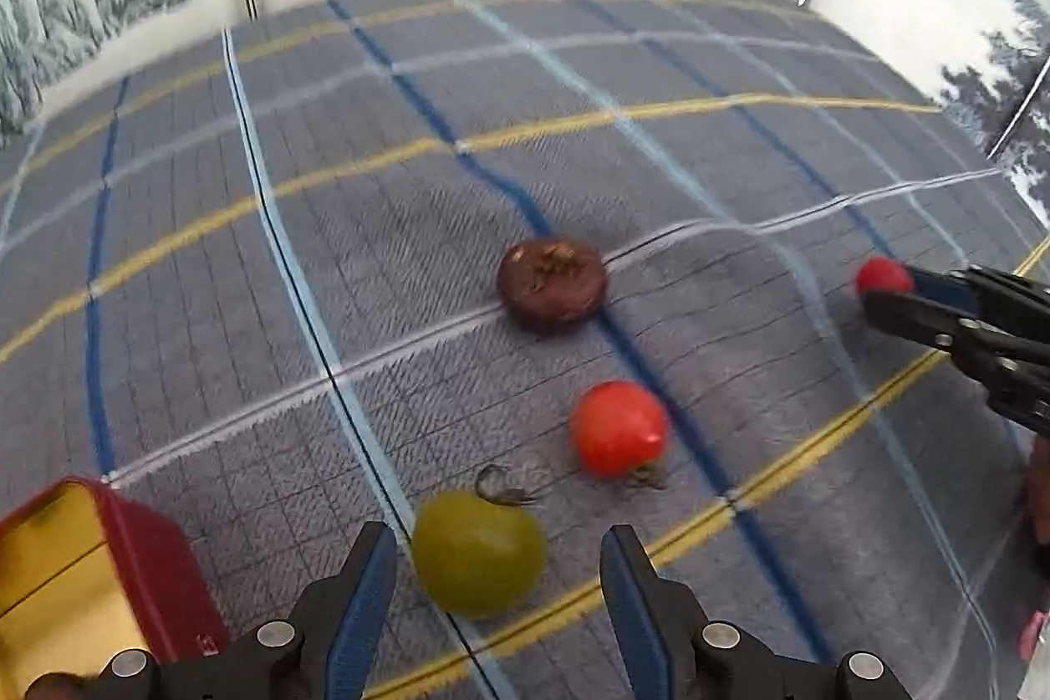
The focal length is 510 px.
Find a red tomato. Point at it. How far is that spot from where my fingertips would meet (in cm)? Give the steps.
Where the fingertips would meet: at (495, 535), depth ≈ 13.1 cm
Red tomato: at (618, 427), depth ≈ 15.5 cm
Ahead = object depth − fingertip depth = 15.5 − 13.1 = 2.4 cm
Right of the fingertips ≈ 3.7 cm
Down from the fingertips ≈ -2.7 cm
Total distance = √(ahead² + right² + down²) = √(2.4² + 3.7² + (-2.7)²) = 5.2 cm
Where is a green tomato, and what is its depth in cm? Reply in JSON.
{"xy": [480, 564], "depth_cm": 13.0}
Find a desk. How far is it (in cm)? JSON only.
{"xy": [328, 187], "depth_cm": 22.2}
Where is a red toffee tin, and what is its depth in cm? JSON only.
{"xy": [160, 572], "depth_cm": 12.2}
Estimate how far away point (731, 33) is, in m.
0.374
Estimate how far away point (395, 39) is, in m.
0.314
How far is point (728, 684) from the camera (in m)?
0.063
